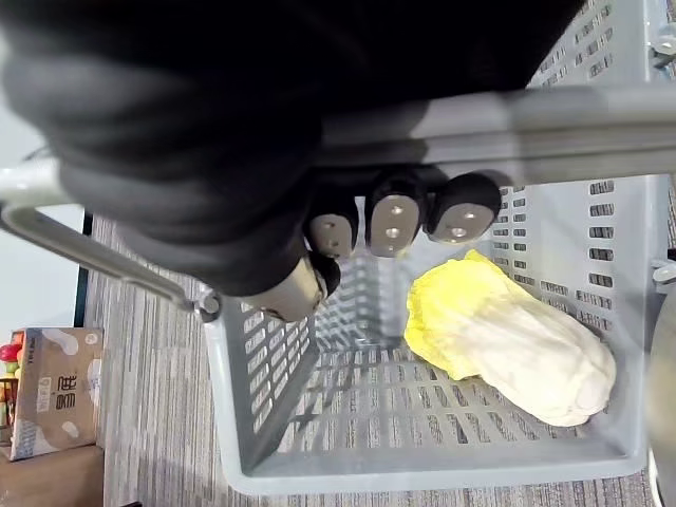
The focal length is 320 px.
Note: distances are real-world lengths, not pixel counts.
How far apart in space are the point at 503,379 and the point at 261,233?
0.731 feet

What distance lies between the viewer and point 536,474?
175 mm

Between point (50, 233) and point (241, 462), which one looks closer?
point (50, 233)

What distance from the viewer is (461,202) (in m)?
0.08

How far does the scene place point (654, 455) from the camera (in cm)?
14.9

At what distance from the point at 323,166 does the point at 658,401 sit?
0.636 feet

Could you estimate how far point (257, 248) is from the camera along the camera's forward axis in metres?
0.07

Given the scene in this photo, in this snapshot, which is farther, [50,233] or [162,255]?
[50,233]

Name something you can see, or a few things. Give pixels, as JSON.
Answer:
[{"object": "yellow-white cabbage", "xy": [508, 339]}]

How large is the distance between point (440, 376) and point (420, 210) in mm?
245

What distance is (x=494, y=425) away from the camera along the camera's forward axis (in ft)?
0.70

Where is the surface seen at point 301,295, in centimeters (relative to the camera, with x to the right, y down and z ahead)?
(-0.8, 0.8, 9.3)

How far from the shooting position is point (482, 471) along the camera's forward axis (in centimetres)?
18.0

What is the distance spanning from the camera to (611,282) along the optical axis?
0.621ft

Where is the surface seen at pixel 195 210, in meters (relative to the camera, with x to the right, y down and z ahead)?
(-0.023, -0.010, 0.054)

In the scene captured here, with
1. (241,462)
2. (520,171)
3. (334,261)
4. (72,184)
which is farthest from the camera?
(241,462)

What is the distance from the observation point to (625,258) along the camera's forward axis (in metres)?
0.17

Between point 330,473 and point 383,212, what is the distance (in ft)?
0.59
